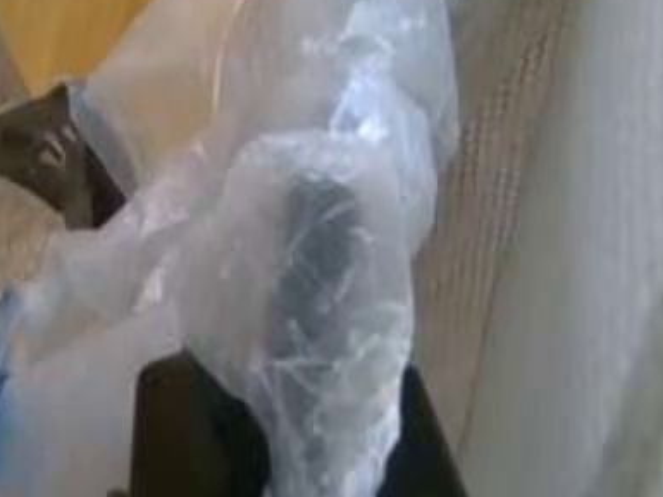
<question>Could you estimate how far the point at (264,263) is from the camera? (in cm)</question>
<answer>approx. 12.2 cm</answer>
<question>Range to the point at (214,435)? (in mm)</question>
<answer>approx. 116 mm</answer>
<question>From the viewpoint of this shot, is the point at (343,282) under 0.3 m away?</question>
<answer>yes</answer>
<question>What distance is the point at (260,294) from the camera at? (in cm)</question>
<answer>approx. 12.1 cm</answer>
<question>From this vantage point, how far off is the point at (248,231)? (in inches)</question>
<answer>approx. 4.9 in</answer>
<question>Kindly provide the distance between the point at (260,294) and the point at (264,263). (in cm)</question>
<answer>approx. 0.3 cm</answer>
